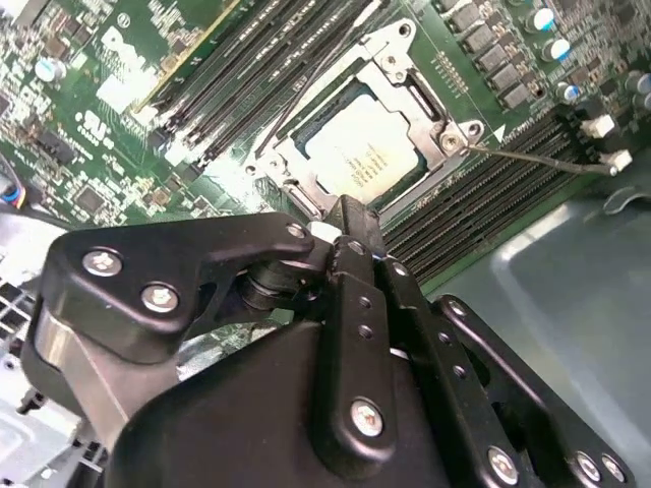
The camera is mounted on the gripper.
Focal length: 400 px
The real-world distance between the spot at pixel 616,102 and the spot at pixel 377,264 is approximately 152 mm.
From the lens, the spot at pixel 70,284 is about 65 mm away.
Between the spot at pixel 616,102 and the spot at pixel 377,264, the one that comes first in depth is the spot at pixel 377,264.
